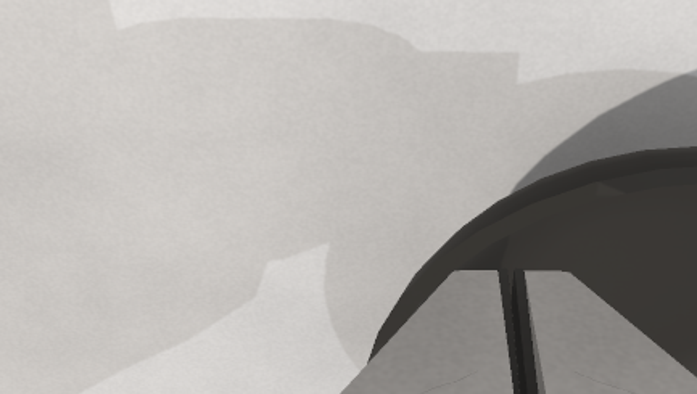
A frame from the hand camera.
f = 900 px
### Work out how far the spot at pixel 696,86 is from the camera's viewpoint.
It's roughly 13.5cm from the lens.

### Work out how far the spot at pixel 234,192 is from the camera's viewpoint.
It's roughly 15.5cm from the lens.

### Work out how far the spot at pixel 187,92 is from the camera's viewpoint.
It's roughly 14.2cm from the lens.

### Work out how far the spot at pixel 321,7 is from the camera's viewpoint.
It's roughly 13.0cm from the lens.

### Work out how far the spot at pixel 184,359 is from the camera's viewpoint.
It's roughly 18.5cm from the lens.

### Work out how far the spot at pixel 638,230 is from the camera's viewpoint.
It's roughly 14.9cm from the lens.

